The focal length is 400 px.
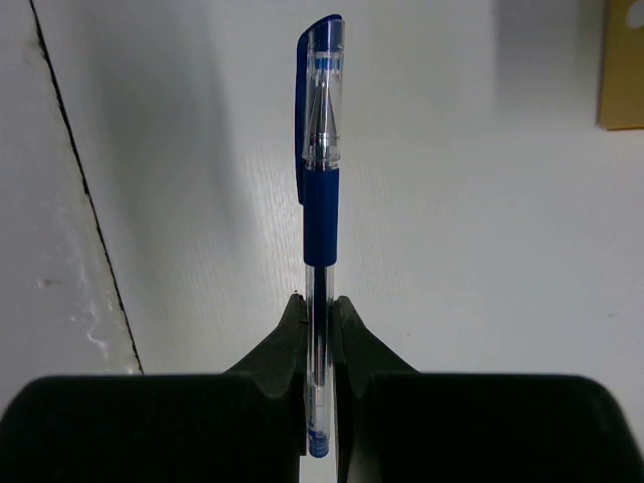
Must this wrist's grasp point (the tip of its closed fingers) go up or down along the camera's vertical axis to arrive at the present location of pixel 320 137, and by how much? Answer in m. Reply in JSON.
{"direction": "up", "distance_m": 0.051}

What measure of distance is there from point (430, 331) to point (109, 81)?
0.343 meters

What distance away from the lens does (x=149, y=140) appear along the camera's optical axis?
29.5 centimetres

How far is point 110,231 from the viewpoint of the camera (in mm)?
301

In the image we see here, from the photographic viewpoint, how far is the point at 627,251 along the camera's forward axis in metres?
0.422

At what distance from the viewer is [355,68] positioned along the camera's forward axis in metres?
0.319

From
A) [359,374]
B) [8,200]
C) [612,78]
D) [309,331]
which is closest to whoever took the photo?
[359,374]

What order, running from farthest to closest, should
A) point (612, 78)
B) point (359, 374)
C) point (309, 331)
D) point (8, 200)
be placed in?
point (612, 78)
point (8, 200)
point (309, 331)
point (359, 374)

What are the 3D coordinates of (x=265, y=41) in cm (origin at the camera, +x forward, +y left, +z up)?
(29.9, 4.9, 15.6)

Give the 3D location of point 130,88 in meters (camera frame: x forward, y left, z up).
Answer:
(0.285, 0.144, 0.115)

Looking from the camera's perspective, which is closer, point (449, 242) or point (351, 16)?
point (351, 16)

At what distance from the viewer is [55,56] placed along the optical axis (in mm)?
270

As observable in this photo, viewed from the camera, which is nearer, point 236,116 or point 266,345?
point 266,345

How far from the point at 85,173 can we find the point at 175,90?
9.1cm

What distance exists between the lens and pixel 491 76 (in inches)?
13.64

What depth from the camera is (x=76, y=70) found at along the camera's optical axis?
10.82 inches

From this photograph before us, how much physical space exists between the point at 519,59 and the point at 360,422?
0.385 m

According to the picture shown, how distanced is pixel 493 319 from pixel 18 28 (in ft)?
1.490

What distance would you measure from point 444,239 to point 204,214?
214 mm

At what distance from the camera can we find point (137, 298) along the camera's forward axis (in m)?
0.316

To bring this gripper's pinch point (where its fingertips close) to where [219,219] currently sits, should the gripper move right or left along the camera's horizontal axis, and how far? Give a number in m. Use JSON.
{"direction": "left", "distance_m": 0.085}

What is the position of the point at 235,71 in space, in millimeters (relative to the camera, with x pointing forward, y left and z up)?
(299, 71, 133)

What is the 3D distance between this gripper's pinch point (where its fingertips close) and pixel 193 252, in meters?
0.201

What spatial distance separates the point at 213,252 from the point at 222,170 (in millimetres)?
66

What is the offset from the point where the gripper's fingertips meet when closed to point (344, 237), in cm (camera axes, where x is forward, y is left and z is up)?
(19.7, -1.6, 2.9)

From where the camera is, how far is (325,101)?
0.343ft
